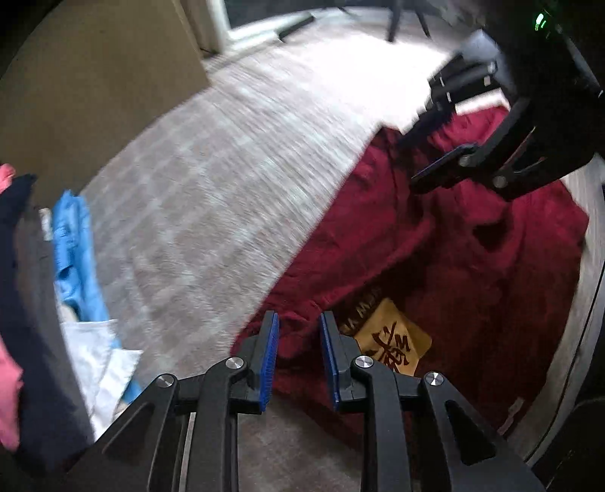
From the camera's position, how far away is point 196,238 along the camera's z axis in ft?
0.48

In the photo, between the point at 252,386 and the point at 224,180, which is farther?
the point at 224,180

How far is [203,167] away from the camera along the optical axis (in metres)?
0.17

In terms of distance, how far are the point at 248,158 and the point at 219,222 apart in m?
0.06

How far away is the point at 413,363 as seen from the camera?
12.5 cm

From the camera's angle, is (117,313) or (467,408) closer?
(467,408)

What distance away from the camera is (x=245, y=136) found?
174 millimetres

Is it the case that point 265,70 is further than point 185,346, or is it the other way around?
point 265,70

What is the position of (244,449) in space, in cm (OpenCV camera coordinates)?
(-3.5, 11.9, 10.4)

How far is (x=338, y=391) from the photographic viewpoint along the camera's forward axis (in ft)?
0.22

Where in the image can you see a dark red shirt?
(435,257)

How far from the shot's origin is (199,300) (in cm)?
13.4

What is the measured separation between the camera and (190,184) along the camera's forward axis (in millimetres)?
164

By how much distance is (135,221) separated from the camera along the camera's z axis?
0.16 m

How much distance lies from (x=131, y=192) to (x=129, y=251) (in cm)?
6.5

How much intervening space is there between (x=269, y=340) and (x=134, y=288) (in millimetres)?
124

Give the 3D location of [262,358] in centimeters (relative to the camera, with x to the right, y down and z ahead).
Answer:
(-1.4, 3.7, 7.8)

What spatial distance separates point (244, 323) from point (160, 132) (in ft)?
0.73

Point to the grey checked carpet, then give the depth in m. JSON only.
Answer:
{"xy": [227, 170], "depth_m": 0.164}
